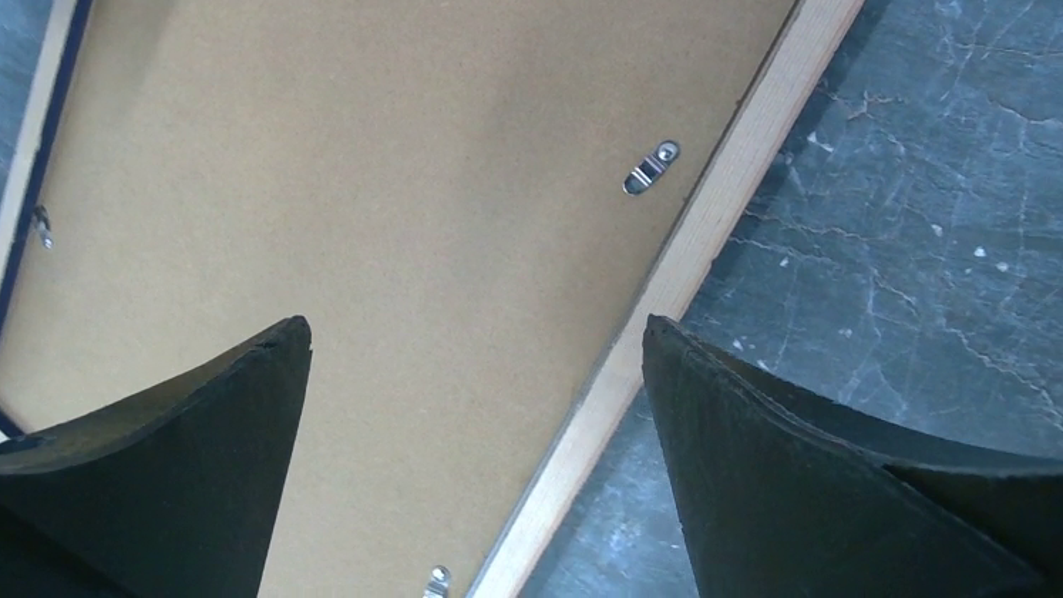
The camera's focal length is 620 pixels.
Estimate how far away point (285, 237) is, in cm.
27.5
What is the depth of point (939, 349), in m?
0.196
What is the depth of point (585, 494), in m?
0.243
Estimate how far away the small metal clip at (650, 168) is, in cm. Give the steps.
Actual span: about 2.4 cm
Endpoints: (626, 192), (677, 142)
Span in the image = sqrt((677 - 626)^2 + (192 - 142)^2) = 71 px
Depth = focal length * actual span / span in the image = 620 * 2.4 / 71 = 21.0 cm
